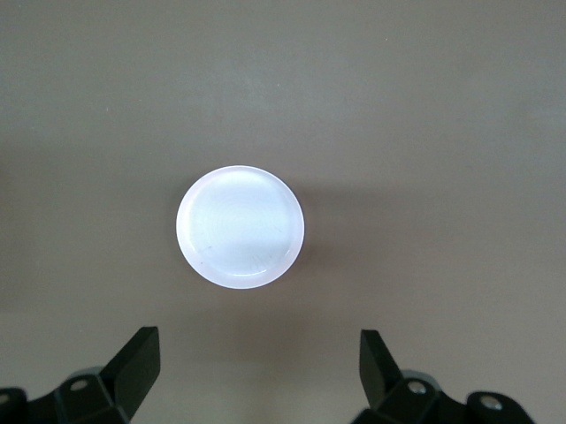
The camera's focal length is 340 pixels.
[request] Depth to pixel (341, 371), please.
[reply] 56.9 centimetres.
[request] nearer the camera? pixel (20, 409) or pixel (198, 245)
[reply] Pixel (20, 409).
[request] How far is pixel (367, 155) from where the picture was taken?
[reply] 49.8 centimetres.
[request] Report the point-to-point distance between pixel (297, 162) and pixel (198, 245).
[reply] 19.3 centimetres.
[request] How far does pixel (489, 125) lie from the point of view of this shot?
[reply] 49.4 centimetres.
